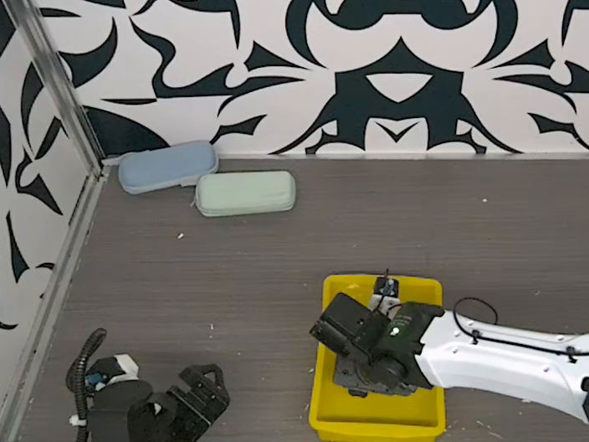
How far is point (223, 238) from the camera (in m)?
1.125
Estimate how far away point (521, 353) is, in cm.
56.2
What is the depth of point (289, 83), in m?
1.158
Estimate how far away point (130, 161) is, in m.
1.198
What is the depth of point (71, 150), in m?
1.222
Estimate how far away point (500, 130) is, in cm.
124.6
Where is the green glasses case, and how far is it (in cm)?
(228, 192), 114.3 cm
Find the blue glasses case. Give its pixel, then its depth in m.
(154, 168), 1.190 m
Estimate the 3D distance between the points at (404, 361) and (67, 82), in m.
0.851
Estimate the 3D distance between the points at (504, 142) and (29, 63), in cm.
87.1
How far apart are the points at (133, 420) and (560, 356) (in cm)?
40.8
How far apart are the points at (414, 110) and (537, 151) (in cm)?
28.1
